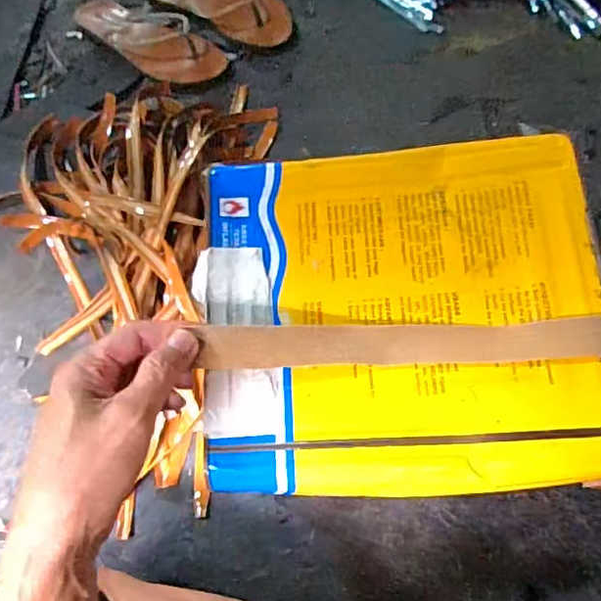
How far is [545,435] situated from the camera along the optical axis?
330mm

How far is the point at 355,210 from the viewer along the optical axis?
1.279ft

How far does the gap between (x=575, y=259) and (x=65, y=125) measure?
0.634 m

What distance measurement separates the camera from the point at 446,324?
361 mm

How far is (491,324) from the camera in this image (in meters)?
0.357

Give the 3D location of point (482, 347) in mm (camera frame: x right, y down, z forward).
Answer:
(116, 31, 354)

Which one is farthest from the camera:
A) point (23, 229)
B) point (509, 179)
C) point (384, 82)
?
point (384, 82)

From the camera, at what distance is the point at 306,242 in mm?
385

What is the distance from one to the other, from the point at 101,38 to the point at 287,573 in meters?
0.755

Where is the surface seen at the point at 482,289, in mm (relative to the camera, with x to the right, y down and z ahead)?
(120, -7, 365)

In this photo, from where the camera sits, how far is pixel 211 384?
1.138 ft

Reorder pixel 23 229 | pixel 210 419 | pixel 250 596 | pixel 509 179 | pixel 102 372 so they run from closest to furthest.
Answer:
pixel 102 372, pixel 210 419, pixel 509 179, pixel 250 596, pixel 23 229

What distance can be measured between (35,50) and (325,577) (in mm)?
814

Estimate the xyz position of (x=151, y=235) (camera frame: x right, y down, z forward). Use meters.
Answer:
(-0.164, -0.071, 0.594)

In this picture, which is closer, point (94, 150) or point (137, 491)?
point (137, 491)

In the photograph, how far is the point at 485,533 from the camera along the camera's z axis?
0.508 metres

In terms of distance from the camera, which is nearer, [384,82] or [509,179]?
[509,179]

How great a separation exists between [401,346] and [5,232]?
52.9 centimetres

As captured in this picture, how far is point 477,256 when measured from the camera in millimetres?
371

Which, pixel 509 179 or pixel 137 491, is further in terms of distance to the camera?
pixel 137 491

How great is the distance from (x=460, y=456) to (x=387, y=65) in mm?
600

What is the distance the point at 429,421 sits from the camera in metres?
0.343

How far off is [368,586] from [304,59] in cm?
66.3
